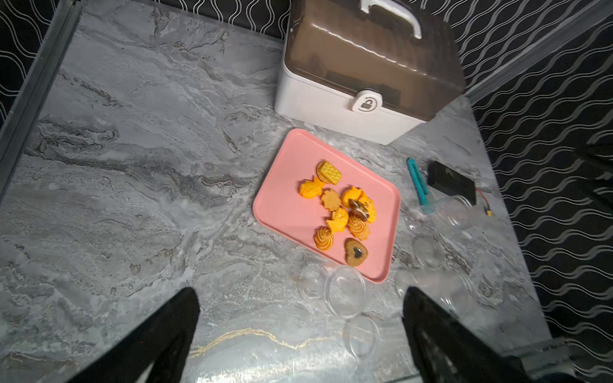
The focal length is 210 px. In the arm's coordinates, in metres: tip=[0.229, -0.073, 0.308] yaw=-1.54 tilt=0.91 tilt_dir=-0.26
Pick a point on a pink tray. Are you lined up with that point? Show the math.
Pink tray: pixel (290, 214)
Where the gripper would land if it went straight down: (240, 283)
Offset right in the picture: about 0.083 m
Offset up in the picture: about 0.115 m
Picture right, in the arm's axes = (cos(yaw), sin(yaw)) = (cos(-1.54), sin(-1.54)) = (0.031, -1.000)
Picture up, in the arm's axes = (-sin(yaw), cos(yaw)) = (1.000, 0.031)
Move = offset right * picture right + offset up * picture up = 0.083 * (0.031, -1.000) + 0.115 * (1.000, 0.031) = (0.118, -0.079) m
Target = tip + move = (0.229, -0.073) + (0.118, -0.079) = (0.347, -0.152) m
Distance to move = sqrt(0.118^2 + (-0.079)^2) = 0.142 m
Lined up (within 0.02 m)? 0.142 >= 0.02, so no
